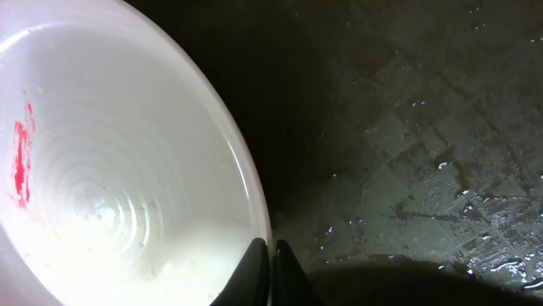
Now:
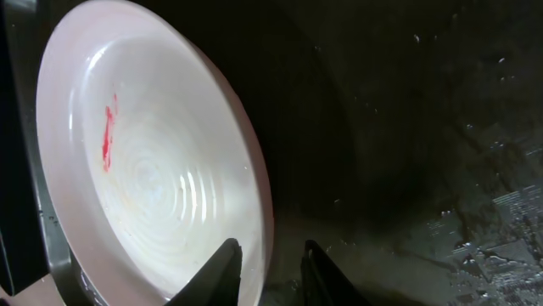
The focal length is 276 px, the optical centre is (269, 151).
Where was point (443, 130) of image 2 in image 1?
[431, 84]
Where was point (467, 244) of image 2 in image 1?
[466, 191]
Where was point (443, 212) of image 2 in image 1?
[441, 165]
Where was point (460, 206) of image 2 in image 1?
[456, 156]
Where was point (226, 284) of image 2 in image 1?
on the gripper
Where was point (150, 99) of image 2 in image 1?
[86, 99]
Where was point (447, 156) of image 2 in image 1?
[438, 109]
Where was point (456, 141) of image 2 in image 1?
[444, 92]
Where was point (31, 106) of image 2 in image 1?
out of view
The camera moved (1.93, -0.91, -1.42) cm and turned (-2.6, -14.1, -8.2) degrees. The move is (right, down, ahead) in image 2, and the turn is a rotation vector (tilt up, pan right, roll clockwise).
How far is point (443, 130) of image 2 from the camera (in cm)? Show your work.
In image 1: (431, 84)
Lens distortion: small
Corrected for the turn = (431, 84) rotated by (2.6, 14.1, 8.2) degrees = (555, 90)
Disparity in x = 555 - 443 = 112 px
Pixels from centre = 555 - 269 = 286 px
Depth = (focal length · move right - pixels from centre · move ahead) / disparity = (276 · 1.93 - 286 · (-1.42)) / 112 = (532.68 - (-406.12)) / 112 = 938.8 / 112 = 8.4 cm
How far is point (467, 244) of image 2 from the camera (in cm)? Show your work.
In image 1: (466, 191)
Lens distortion: small
Corrected for the turn = (466, 191) rotated by (2.6, 14.1, 8.2) degrees = (581, 226)
Disparity in x = 581 - 467 = 114 px
Pixels from centre = 581 - 269 = 312 px
Depth = (focal length · move right - pixels from centre · move ahead) / disparity = (276 · 1.93 - 312 · (-1.42)) / 114 = (532.68 - (-443.04)) / 114 = 975.72 / 114 = 8.6 cm
